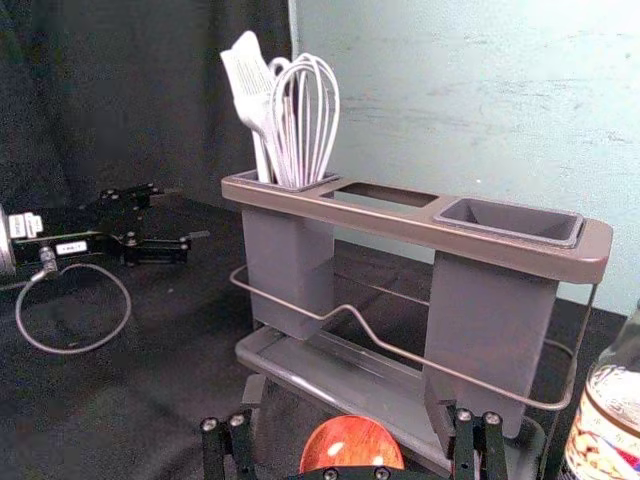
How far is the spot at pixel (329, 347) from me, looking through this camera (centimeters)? Depth: 35.2 cm.
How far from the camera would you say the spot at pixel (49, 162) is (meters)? It's 0.665 m away.
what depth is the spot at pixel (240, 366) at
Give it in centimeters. Roughly 34.0 cm.
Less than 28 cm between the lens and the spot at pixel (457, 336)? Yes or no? yes
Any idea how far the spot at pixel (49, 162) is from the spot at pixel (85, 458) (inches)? Best guess: 22.6 in.
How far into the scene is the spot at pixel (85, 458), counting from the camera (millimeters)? Around 264 mm.
